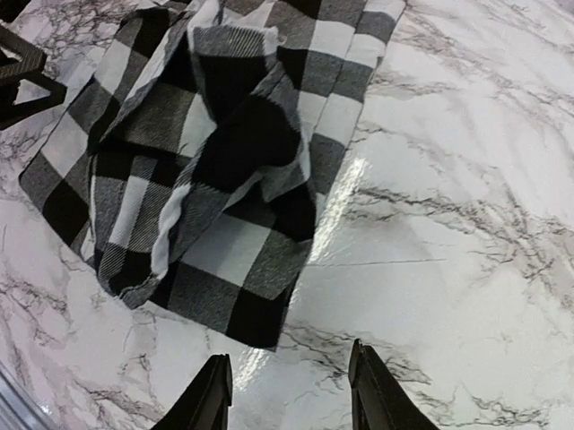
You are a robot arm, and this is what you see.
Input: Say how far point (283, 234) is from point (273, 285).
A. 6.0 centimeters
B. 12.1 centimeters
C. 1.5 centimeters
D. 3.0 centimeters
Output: D
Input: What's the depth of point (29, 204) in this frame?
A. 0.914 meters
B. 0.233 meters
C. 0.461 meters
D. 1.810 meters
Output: B
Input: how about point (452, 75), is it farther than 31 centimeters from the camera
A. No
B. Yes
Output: A
